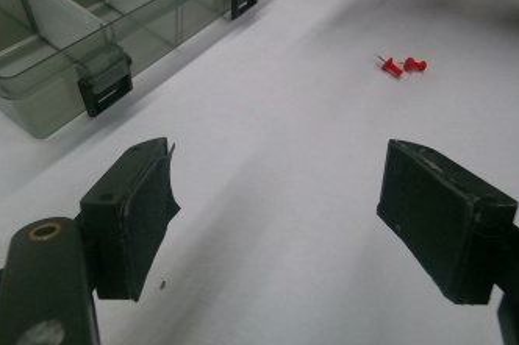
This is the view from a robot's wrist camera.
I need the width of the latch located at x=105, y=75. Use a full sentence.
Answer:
A gripper closing on the latch located at x=105, y=75 needs an opening of about 26 mm.
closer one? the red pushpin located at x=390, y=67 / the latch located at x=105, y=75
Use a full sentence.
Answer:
The red pushpin located at x=390, y=67 and the latch located at x=105, y=75 differ in depth, and the closer of them is the latch.
